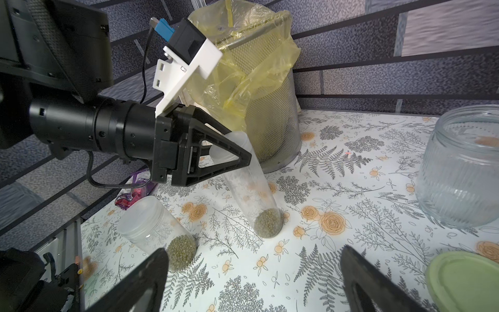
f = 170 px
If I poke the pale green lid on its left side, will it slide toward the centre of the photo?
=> no
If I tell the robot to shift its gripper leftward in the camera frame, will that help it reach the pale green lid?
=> no
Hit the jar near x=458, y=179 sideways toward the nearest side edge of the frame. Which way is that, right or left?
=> right
